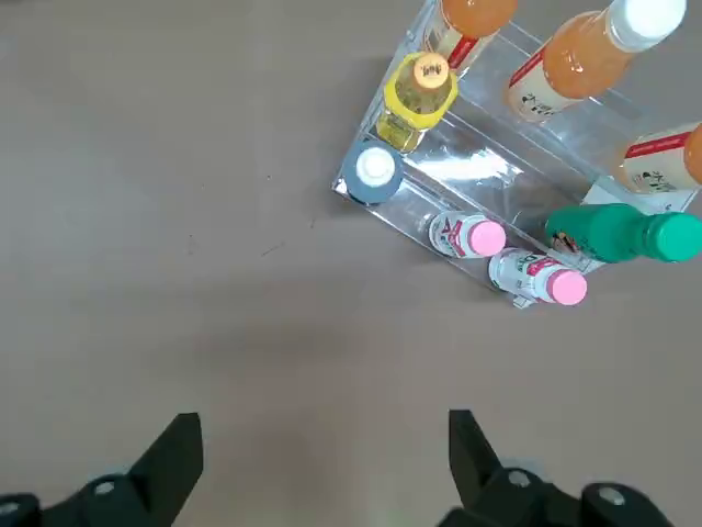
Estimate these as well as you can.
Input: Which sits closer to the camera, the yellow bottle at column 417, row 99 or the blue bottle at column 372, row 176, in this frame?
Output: the yellow bottle
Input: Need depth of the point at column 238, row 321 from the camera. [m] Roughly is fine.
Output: approximately 0.68 metres
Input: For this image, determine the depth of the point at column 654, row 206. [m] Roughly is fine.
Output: approximately 0.45 metres
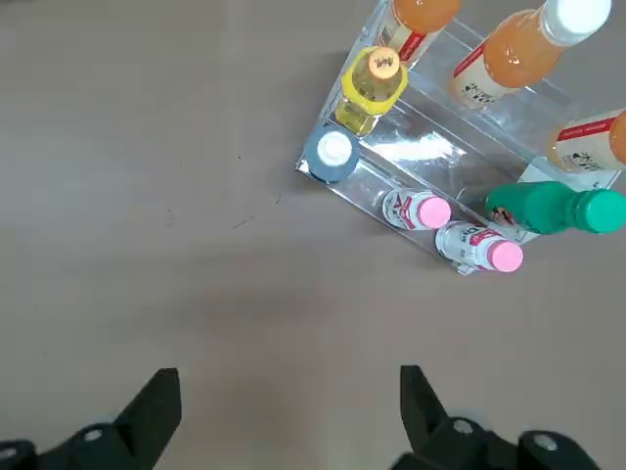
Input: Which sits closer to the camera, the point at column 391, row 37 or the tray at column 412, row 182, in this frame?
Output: the point at column 391, row 37
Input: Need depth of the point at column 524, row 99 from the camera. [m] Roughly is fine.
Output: approximately 0.46 metres
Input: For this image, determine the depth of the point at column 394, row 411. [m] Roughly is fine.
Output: approximately 0.71 metres
